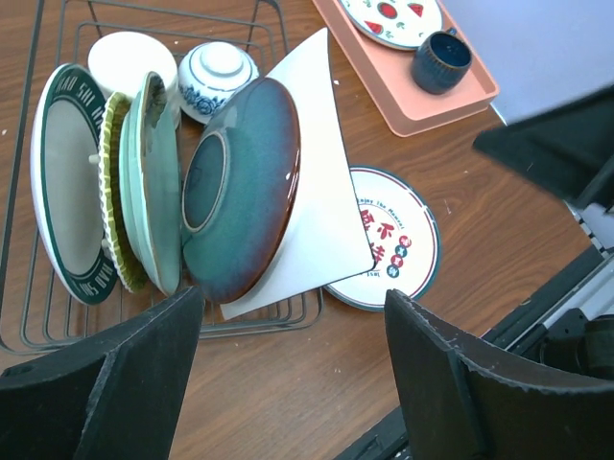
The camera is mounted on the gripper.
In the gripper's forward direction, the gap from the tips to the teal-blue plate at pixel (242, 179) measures 151 mm.
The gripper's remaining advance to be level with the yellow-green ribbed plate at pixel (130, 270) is 93 mm.
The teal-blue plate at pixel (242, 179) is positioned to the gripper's left.
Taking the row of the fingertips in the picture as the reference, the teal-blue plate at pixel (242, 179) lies above it.
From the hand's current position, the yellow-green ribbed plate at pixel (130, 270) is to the left.
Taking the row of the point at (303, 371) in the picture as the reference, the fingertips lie above it.
